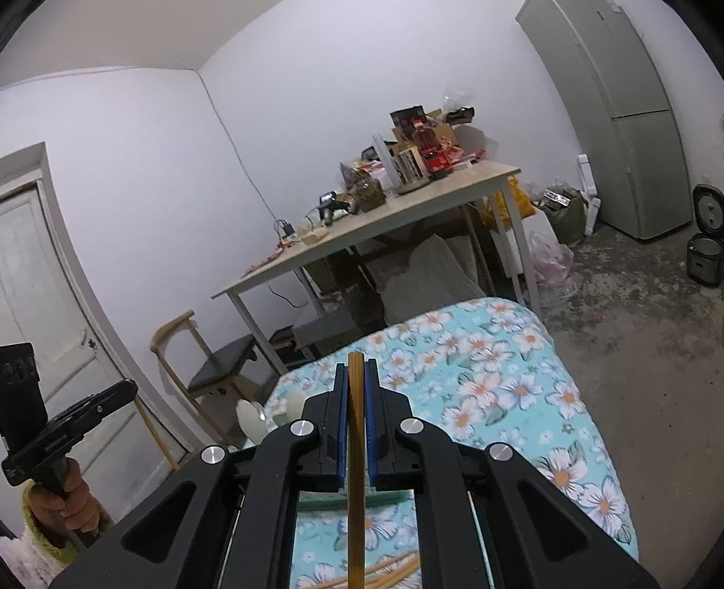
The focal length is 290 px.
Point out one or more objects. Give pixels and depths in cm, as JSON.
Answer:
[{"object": "lighter chopstick", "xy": [356, 461], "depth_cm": 9.6}]

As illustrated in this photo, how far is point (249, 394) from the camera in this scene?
1.196 m

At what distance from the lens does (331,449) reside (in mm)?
75

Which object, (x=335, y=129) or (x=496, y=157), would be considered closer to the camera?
(x=496, y=157)

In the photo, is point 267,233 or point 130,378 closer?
point 130,378

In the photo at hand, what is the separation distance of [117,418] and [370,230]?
165.4 centimetres

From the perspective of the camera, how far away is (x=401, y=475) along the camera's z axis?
0.066 m

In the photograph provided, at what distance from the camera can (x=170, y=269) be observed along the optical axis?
4.678ft

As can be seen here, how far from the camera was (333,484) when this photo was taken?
0.219 feet

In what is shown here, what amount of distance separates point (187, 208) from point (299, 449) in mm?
2043

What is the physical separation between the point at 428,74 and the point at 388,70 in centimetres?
29.0

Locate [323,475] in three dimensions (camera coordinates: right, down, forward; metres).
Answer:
(-0.010, 0.048, 0.066)

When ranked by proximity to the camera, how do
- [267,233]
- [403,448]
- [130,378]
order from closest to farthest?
[403,448] < [130,378] < [267,233]

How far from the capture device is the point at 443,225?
1.655m

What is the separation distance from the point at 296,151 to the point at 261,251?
2.806 ft

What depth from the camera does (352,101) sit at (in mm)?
1794

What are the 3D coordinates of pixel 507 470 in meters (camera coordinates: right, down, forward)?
(0.039, 0.046, 0.059)

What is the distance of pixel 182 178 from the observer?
1.636 meters
